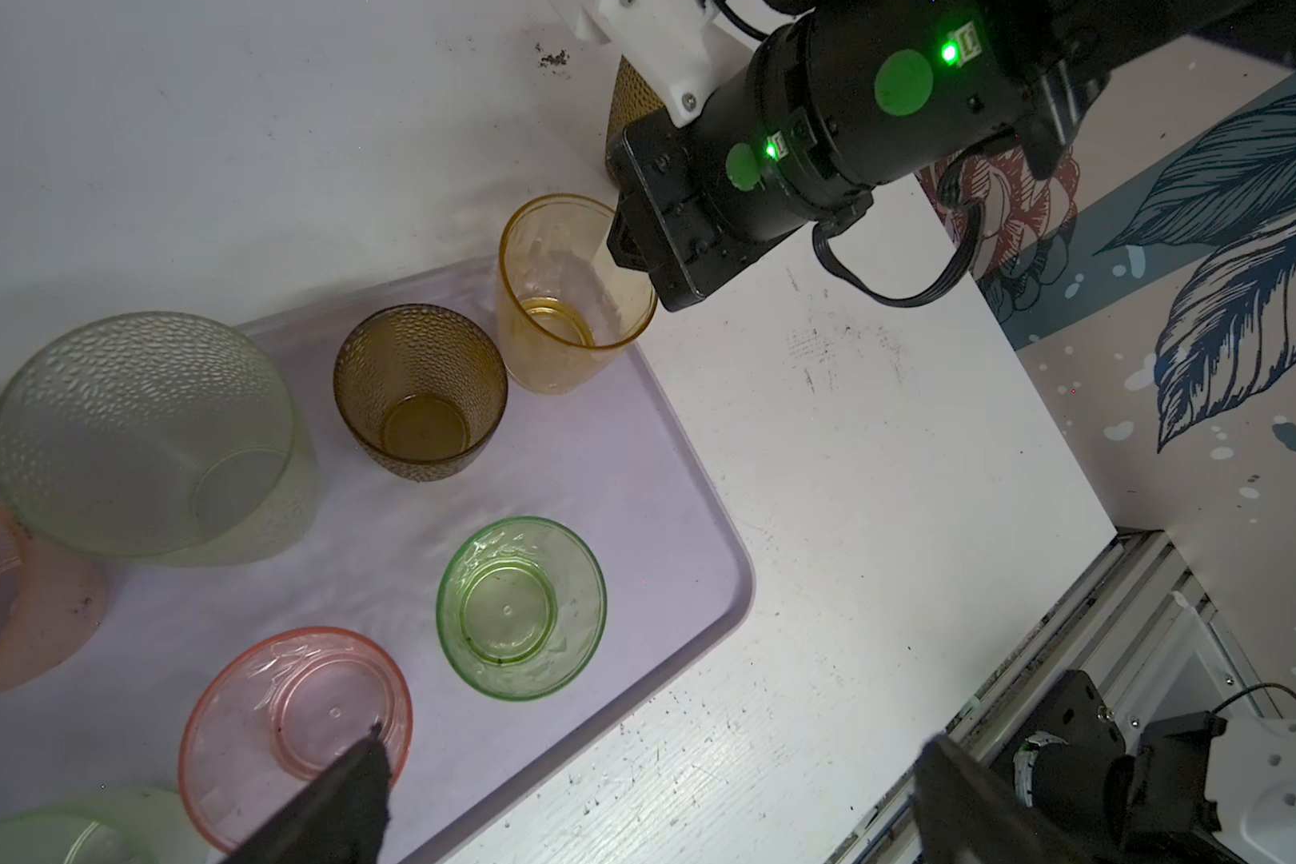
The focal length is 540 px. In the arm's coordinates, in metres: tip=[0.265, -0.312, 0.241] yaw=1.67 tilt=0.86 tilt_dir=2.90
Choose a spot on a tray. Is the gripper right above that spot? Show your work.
Tray: pixel (586, 458)
Going straight down, the gripper lands at: (493, 691)
Offset right in the image ≈ 0.047 m
Offset up in the image ≈ 0.128 m
Image right, in the arm's axes = (cos(yaw), sin(yaw)) = (cos(1.67), sin(1.67)) = (-0.099, 0.995)
Image up, in the arm's axes = (-sin(yaw), cos(yaw)) = (-0.995, -0.099)
Move = offset right × image right + offset up × image up = 0.047 × (-0.099, 0.995) + 0.128 × (-0.995, -0.099) = (-0.132, 0.034) m
Goal = tip + move = (0.265, -0.312) + (-0.132, 0.034) = (0.133, -0.278) m
Distance to move = √((-0.132)² + 0.034²) = 0.136 m
Lined up (within 0.02 m)? 0.136 ≥ 0.02, so no
